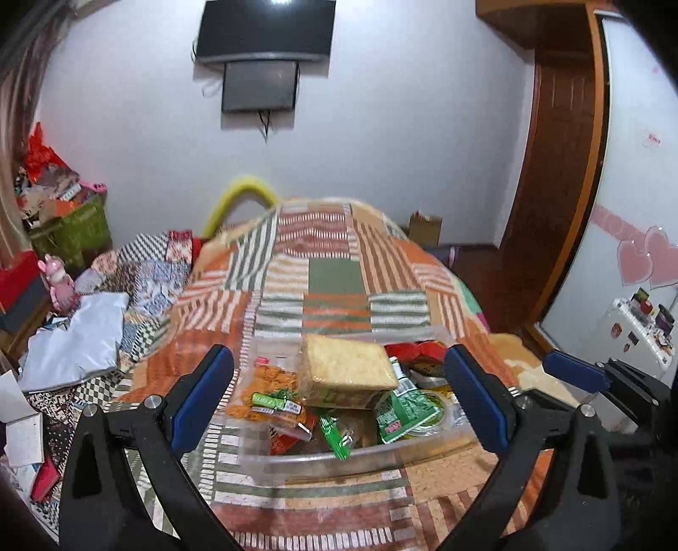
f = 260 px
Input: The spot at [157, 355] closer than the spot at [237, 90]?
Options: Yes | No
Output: Yes
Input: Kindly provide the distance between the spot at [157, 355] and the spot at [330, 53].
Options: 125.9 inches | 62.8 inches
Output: 62.8 inches
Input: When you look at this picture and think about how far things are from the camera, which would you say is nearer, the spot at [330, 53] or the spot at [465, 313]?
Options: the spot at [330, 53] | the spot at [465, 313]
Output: the spot at [465, 313]
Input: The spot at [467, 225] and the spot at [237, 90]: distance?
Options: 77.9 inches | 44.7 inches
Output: 77.9 inches
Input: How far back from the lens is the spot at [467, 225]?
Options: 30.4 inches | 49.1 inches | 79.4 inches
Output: 79.4 inches
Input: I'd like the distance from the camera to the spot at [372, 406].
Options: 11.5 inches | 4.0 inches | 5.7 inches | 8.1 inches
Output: 8.1 inches
